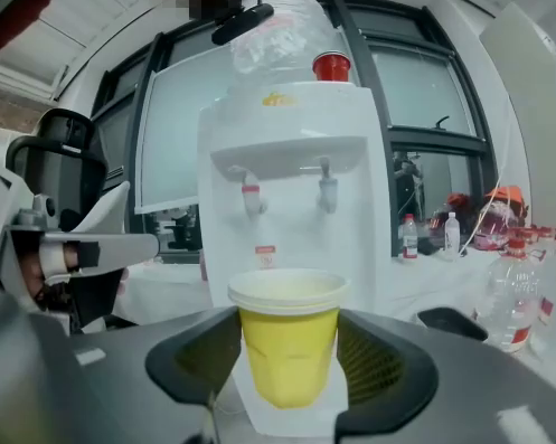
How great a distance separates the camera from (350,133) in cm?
22.2

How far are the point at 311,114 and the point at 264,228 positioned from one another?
194 millimetres

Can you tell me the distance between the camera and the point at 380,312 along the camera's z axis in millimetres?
226

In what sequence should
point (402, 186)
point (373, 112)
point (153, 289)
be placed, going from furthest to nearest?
1. point (402, 186)
2. point (153, 289)
3. point (373, 112)

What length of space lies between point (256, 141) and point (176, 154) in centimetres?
109.9

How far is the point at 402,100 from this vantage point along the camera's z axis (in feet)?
2.563

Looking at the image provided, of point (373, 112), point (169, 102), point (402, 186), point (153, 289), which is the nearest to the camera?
point (373, 112)

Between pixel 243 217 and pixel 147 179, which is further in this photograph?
pixel 147 179

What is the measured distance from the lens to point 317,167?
0.259m

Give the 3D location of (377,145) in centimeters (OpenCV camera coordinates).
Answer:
(14.9, -11.6, 21.9)

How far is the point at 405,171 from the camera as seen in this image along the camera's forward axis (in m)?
0.843

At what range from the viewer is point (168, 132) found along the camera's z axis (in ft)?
3.418

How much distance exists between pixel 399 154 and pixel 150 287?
4.924ft

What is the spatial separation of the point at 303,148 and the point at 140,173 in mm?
1405

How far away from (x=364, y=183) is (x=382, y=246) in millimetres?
99

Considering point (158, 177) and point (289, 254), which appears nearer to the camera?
point (289, 254)

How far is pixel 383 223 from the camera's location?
0.728 ft

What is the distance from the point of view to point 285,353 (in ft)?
0.290

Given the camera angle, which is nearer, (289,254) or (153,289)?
(289,254)

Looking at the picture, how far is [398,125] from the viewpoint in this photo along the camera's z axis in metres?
0.752

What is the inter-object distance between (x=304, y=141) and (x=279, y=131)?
0.041 m

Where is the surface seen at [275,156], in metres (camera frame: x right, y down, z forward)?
(-0.004, -0.106, 0.261)

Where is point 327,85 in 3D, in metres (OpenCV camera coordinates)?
(0.076, -0.221, 0.222)
